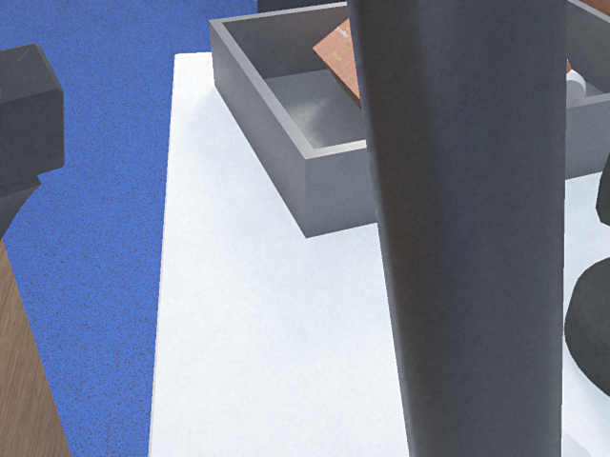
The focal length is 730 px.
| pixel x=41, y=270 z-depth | 2.01 metres. |
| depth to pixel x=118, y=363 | 1.74 metres. |
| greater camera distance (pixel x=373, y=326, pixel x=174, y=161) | Pixel x=174, y=161. |
